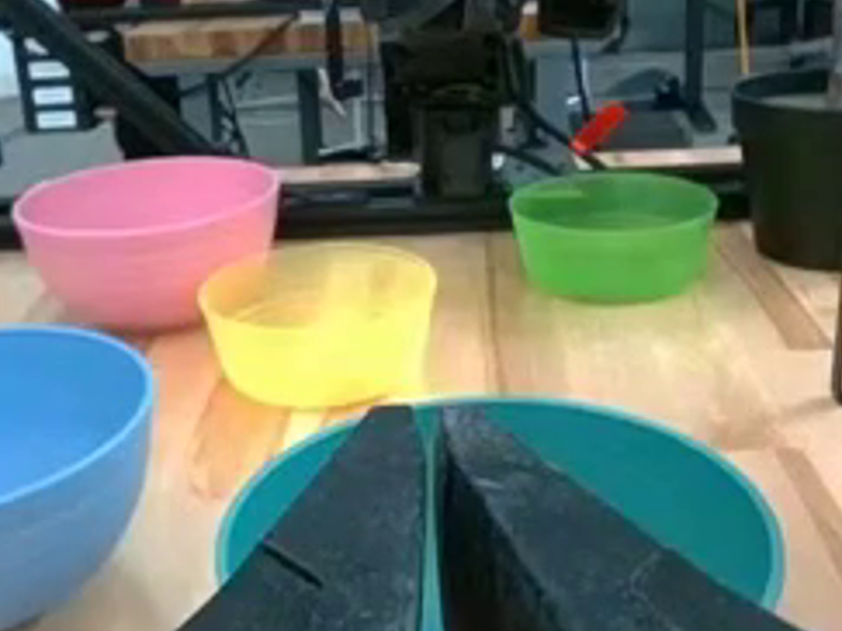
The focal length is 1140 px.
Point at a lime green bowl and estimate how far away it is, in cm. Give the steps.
Location: (642, 240)
Opposite edges: (518, 235), (708, 235)
Size in pixels = 708 - 518 = 190 px
Physical size ≈ 10.4 cm
Distance = focal length · physical size / size in pixels = 1140 · 10.4 / 190 = 62.4 cm
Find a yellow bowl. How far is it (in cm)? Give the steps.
Location: (303, 348)
Opposite edges: (209, 325), (427, 325)
Size in pixels = 427 - 209 = 218 px
Physical size ≈ 10.3 cm
Distance = focal length · physical size / size in pixels = 1140 · 10.3 / 218 = 53.9 cm
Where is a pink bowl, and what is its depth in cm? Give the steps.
Location: (133, 244)
Opposite edges: (22, 242), (268, 242)
Size in pixels = 268 - 22 = 246 px
Physical size ≈ 13.2 cm
Distance = focal length · physical size / size in pixels = 1140 · 13.2 / 246 = 61.2 cm
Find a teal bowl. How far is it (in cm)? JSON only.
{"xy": [649, 473], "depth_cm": 34.3}
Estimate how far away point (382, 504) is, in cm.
8.3
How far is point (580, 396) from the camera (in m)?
0.528
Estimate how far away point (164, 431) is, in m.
0.524
